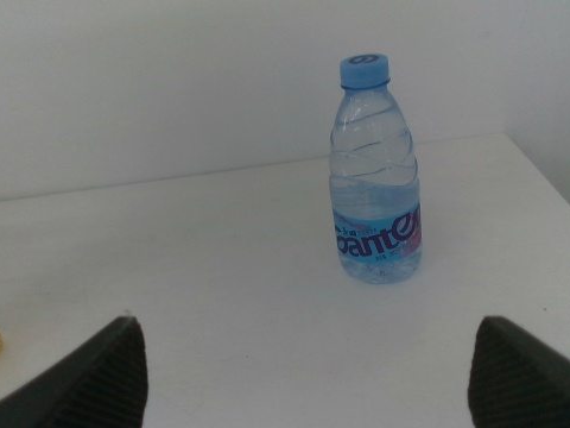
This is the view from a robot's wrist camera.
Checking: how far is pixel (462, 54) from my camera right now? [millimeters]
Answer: Estimated at 573 millimeters.
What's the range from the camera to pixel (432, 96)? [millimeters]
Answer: Roughly 598 millimeters from the viewpoint.
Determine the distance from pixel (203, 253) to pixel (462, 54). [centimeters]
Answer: Close to 34.2 centimeters.
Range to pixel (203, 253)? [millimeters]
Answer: Roughly 488 millimeters from the viewpoint.
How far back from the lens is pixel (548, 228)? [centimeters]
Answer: That's 44.7 centimeters.
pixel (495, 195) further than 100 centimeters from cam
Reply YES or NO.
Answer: NO
